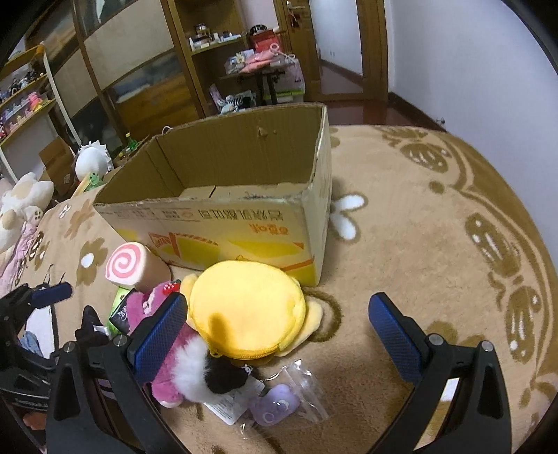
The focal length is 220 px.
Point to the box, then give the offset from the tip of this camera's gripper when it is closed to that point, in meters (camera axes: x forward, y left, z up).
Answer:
[222,213], offset (-0.001, 0.035, 0.048)

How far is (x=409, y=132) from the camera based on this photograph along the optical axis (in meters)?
0.326

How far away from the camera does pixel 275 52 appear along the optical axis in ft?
2.715

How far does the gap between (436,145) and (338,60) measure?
172.1 centimetres

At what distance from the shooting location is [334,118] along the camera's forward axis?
143.9 cm

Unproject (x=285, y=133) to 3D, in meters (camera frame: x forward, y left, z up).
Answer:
(0.222, -0.007, 0.108)

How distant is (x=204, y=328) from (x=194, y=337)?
0.027 meters

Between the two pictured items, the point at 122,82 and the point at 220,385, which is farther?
the point at 122,82

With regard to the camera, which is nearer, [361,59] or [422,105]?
[422,105]

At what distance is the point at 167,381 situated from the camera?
12.0 cm

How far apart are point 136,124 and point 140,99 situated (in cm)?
19.8

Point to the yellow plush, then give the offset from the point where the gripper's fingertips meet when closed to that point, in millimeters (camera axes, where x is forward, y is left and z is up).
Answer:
(244, 307), offset (12, 24, -15)

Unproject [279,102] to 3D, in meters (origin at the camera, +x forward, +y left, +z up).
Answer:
(1.272, -0.005, 0.877)

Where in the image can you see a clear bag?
(279, 405)

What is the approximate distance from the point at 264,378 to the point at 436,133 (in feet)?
1.642

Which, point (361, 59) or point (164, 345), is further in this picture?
point (361, 59)

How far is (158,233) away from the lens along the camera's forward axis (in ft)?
0.582

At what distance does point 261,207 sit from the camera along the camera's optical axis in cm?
11.6

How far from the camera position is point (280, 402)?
0.407 ft

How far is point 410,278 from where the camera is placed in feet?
0.556
